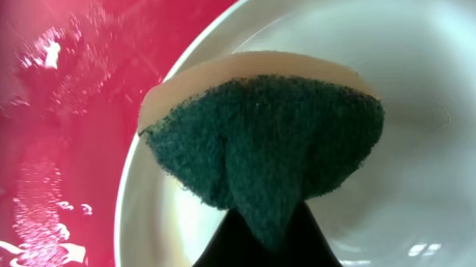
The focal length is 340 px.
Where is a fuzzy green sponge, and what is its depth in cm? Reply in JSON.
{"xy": [264, 141], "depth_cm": 7.7}
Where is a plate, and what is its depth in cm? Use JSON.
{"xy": [408, 11], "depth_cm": 13.0}
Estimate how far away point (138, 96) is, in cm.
11.4
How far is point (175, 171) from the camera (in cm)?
8.0
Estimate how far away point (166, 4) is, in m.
0.11
